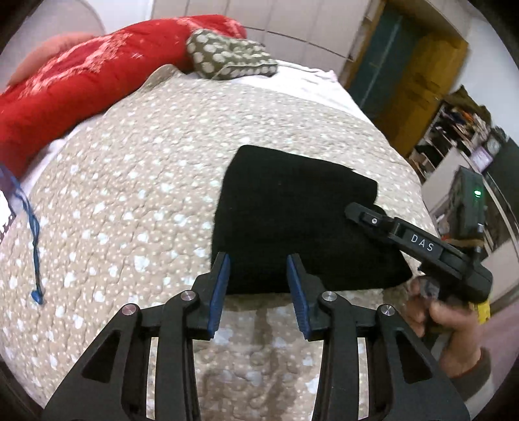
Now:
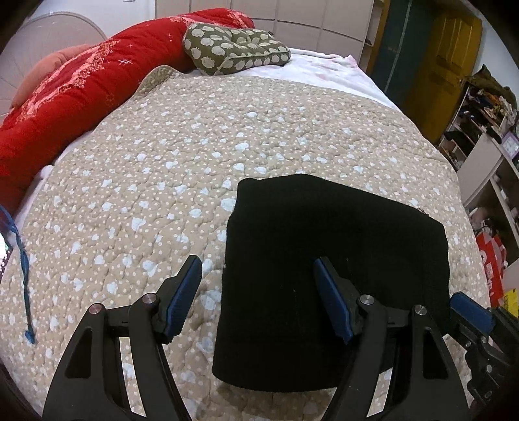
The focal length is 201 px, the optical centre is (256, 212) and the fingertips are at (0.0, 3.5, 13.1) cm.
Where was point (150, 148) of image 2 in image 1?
[166, 134]
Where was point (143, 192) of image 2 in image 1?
[167, 166]
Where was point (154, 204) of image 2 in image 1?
[178, 175]
